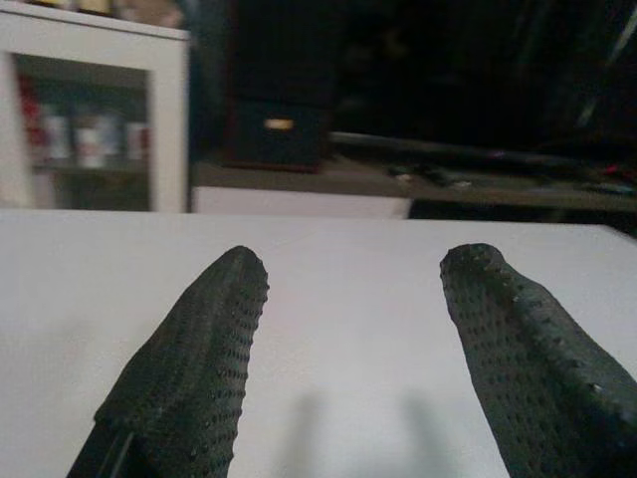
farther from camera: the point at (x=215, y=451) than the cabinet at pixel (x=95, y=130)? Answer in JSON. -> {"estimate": false}
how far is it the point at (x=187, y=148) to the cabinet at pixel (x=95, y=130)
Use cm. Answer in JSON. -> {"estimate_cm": 20.1}
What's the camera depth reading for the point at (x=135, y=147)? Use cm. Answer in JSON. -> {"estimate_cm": 93.8}
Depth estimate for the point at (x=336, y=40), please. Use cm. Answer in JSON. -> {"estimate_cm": 88.5}
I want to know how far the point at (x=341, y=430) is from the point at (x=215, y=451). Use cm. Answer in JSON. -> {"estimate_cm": 18.9}
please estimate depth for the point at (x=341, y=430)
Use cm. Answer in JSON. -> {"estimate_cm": 23.8}
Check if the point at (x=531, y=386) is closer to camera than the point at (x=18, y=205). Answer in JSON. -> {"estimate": true}
